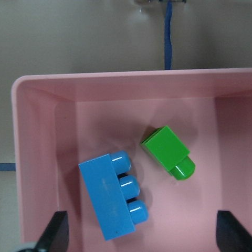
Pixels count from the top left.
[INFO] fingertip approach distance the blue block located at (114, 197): 11.8 cm
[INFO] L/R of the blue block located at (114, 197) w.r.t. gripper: left
